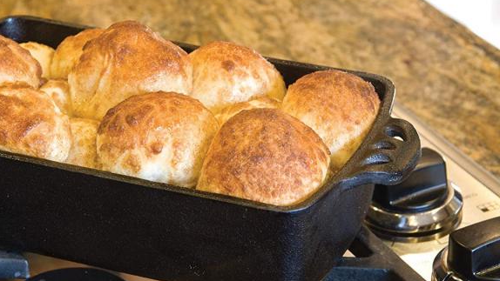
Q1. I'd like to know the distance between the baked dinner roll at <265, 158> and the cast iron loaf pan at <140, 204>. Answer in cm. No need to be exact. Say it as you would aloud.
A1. Seven centimetres.

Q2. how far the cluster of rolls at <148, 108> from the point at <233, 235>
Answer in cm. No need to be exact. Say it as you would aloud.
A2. Nine centimetres.

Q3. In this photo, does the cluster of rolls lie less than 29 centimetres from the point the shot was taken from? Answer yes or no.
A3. No.

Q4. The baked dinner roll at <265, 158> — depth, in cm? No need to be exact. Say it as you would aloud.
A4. Sixty-eight centimetres.

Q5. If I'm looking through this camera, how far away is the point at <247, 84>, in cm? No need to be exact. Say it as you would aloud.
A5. Seventy-seven centimetres.

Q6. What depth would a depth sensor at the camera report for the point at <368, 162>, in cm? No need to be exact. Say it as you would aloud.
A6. Sixty-nine centimetres.

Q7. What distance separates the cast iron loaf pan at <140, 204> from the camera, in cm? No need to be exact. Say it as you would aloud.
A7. Sixty-nine centimetres.

